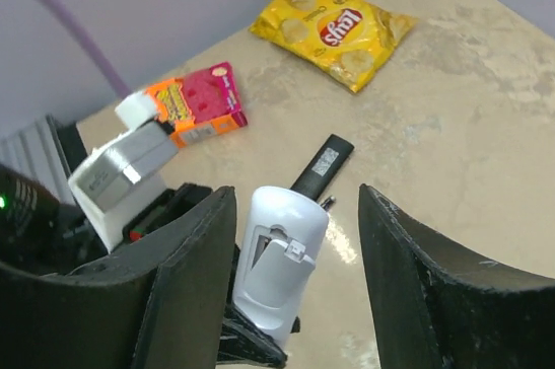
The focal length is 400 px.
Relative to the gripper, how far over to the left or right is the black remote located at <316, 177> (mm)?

right: 22 millimeters

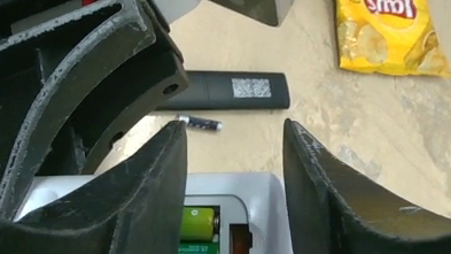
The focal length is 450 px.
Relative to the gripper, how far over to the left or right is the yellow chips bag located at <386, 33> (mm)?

right: 179 millimeters

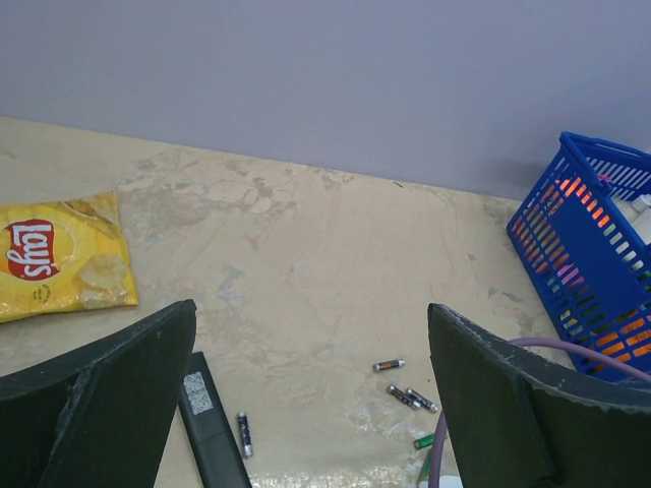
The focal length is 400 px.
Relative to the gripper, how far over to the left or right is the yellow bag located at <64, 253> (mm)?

left: 288 millimeters

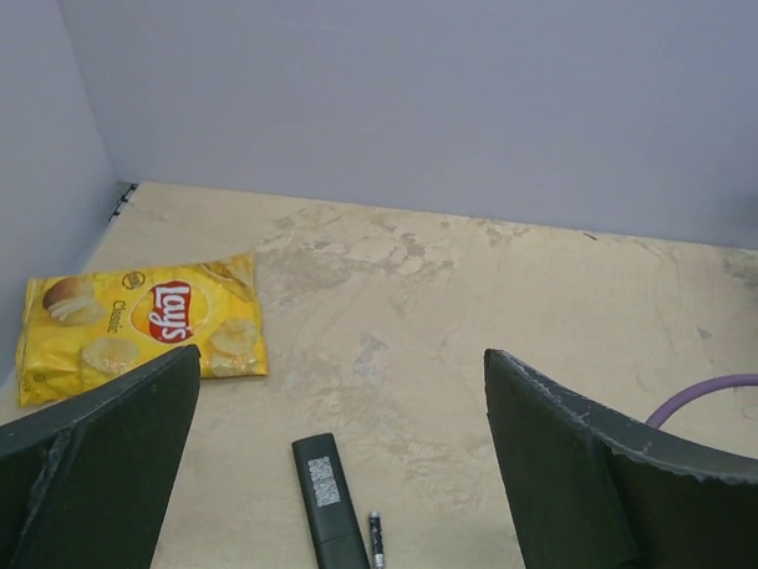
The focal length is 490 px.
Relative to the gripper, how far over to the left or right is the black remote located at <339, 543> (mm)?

left: 15 millimeters

